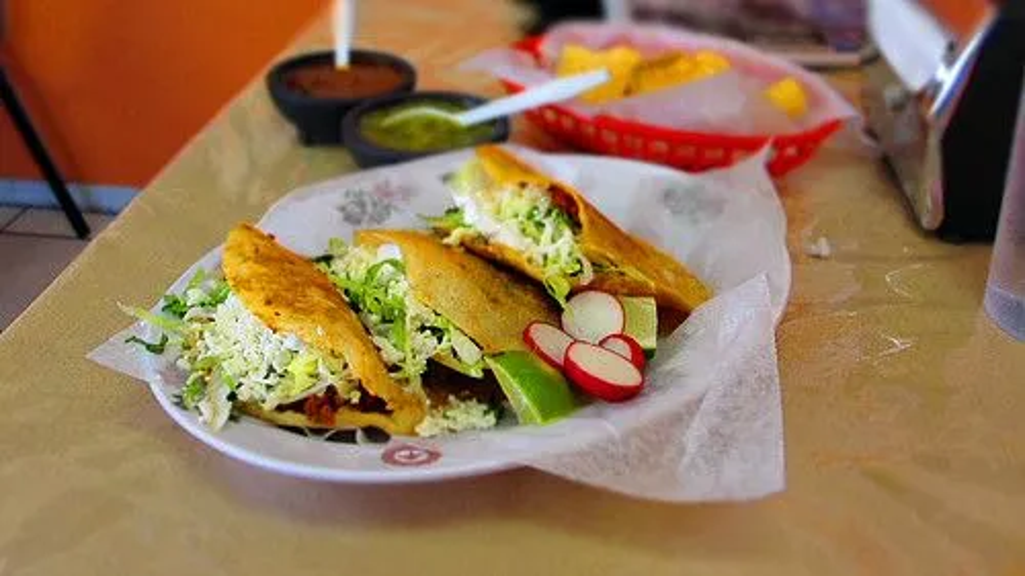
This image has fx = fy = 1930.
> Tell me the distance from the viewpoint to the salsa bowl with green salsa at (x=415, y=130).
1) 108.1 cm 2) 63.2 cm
1
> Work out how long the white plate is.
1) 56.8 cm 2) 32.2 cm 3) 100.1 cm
2
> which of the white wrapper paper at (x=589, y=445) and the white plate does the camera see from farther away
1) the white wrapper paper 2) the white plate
2
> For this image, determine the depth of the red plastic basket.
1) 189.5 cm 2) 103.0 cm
2
